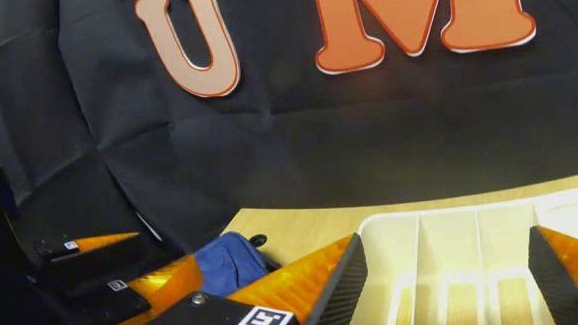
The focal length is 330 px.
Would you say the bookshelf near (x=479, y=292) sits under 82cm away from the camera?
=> yes
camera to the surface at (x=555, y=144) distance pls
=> 45.3cm
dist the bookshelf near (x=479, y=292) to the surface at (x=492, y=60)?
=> 42.4cm
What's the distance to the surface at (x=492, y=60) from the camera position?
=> 39.1cm
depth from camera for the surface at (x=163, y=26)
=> 61.0cm
